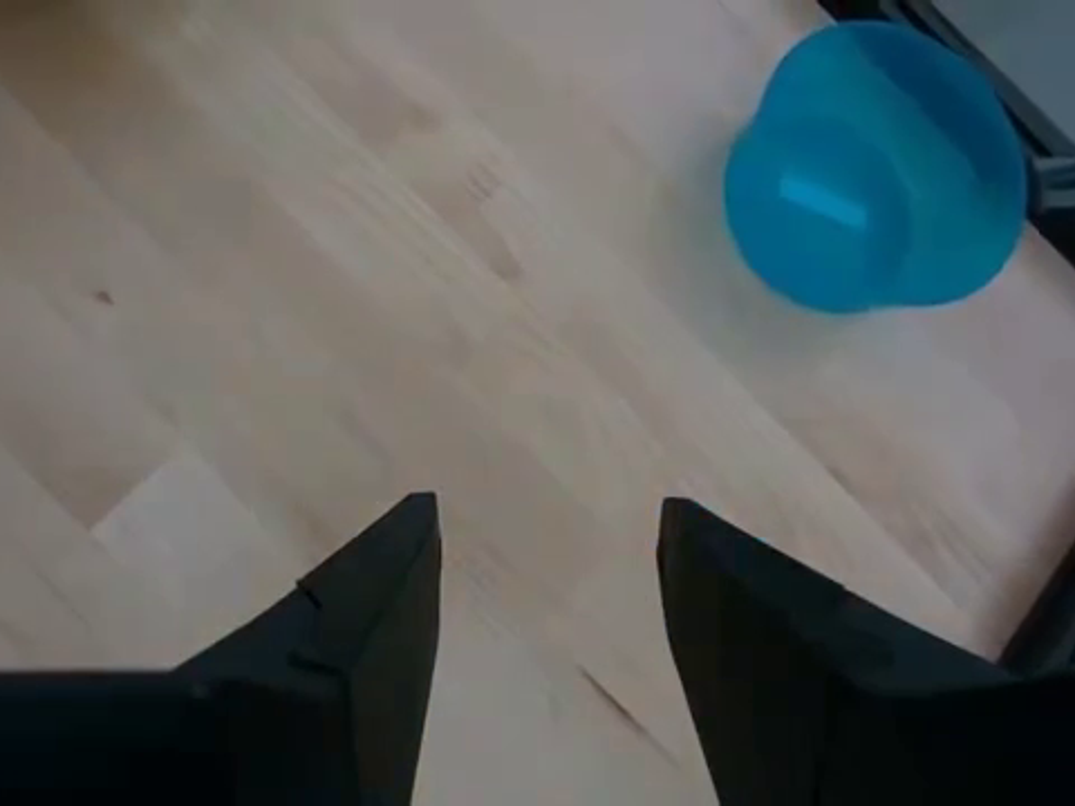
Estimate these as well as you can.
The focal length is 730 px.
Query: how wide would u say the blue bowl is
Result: About 12.1 cm.
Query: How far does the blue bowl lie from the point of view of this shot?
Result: About 32.8 cm.
